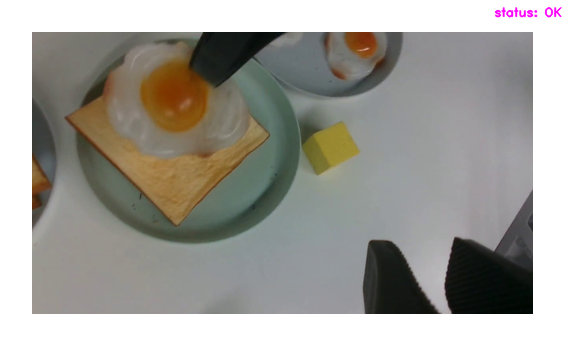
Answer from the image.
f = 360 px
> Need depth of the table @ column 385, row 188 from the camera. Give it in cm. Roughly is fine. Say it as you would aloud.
thirty-seven centimetres
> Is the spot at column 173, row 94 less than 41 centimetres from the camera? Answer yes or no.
yes
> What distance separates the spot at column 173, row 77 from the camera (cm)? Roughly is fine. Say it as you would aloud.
twenty-two centimetres
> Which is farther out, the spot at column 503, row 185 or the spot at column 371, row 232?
the spot at column 503, row 185
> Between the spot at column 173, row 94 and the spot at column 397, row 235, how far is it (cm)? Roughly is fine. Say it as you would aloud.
twenty-six centimetres
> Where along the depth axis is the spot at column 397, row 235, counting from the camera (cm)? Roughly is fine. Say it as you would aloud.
thirty-six centimetres
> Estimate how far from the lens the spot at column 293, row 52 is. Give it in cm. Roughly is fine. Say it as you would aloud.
thirty-eight centimetres
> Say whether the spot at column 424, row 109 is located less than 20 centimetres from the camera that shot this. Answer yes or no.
no
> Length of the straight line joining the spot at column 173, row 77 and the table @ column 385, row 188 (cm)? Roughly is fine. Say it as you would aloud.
twenty-four centimetres
